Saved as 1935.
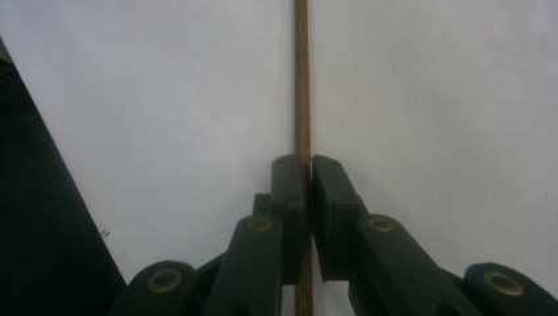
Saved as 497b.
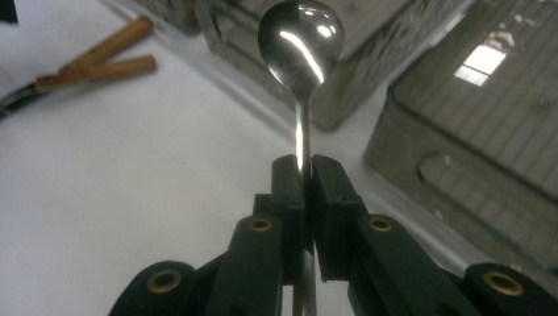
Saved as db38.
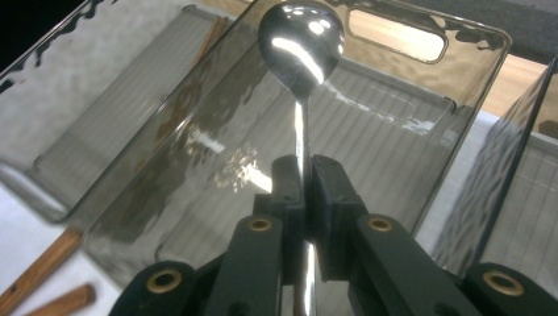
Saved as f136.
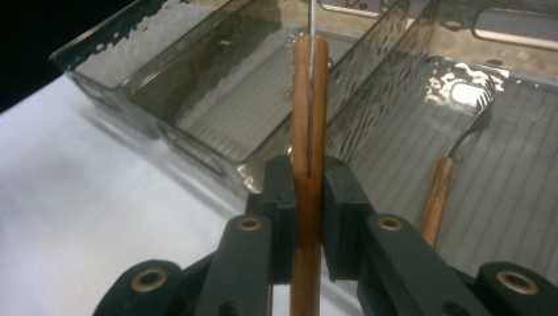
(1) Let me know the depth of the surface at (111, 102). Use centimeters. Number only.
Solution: 31.3
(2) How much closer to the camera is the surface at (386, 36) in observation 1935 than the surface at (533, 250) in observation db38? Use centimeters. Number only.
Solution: 7.3
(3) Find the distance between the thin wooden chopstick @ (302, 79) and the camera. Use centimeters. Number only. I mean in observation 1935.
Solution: 12.1
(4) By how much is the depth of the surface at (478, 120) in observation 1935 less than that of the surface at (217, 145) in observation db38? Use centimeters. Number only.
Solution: 12.4
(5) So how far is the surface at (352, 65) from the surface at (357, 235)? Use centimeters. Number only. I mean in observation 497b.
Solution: 12.0
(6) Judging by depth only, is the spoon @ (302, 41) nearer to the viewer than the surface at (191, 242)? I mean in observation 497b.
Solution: yes
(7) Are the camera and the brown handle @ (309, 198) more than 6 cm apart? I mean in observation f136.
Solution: yes
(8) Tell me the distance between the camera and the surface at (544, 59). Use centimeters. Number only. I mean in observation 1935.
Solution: 12.1
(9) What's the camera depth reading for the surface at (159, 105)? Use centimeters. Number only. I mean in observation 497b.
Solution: 24.8
